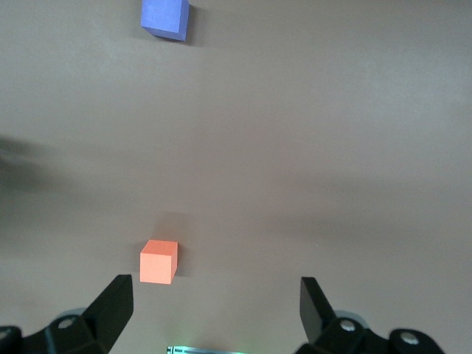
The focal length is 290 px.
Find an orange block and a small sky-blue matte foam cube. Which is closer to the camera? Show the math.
Orange block: pixel (158, 265), depth ≈ 54.6 cm
Small sky-blue matte foam cube: pixel (164, 18), depth ≈ 43.5 cm
Comparison: 43.5 < 54.6
Closer to the camera: small sky-blue matte foam cube
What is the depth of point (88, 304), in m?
0.64
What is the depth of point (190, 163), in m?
0.56
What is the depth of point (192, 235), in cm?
59.4
